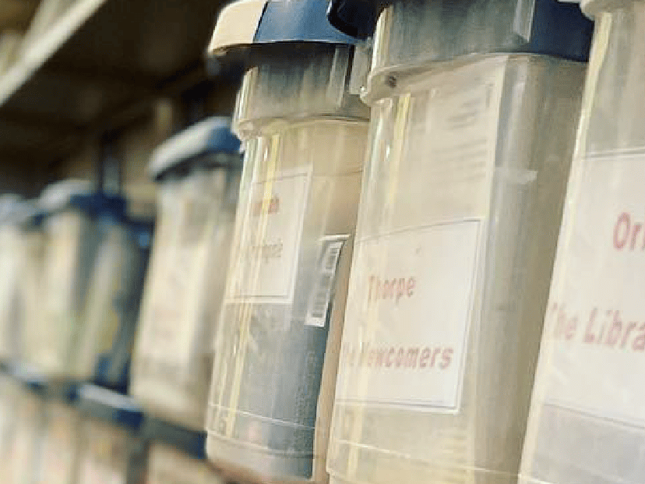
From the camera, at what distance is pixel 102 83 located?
9.33 ft

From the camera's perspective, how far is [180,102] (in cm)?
276

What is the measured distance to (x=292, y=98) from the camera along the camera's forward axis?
1.11 m

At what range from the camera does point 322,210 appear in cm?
104

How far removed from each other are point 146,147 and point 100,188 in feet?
1.30

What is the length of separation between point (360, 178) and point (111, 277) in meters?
1.15

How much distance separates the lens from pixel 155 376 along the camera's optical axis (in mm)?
1556

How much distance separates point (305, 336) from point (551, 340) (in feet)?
1.27

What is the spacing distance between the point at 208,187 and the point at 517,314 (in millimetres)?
818

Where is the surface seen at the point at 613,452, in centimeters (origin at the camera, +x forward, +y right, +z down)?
(60, 13, 10)

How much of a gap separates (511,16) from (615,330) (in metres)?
0.25

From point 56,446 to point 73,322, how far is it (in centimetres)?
28

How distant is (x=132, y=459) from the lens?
1840 millimetres

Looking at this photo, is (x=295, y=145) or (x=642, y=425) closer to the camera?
(x=642, y=425)

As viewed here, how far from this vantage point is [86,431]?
2.14 meters

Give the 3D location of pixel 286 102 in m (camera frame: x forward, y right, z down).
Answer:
(1.11, -0.03, -0.13)

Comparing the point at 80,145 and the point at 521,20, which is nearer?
the point at 521,20

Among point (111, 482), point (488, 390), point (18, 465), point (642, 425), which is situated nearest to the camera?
point (642, 425)

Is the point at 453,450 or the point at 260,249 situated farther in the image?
the point at 260,249

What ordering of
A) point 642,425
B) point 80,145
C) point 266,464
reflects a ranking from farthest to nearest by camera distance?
point 80,145
point 266,464
point 642,425

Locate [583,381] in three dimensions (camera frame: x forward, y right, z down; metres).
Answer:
(0.62, 0.13, 0.07)

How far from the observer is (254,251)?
111 centimetres

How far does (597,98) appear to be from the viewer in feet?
2.16
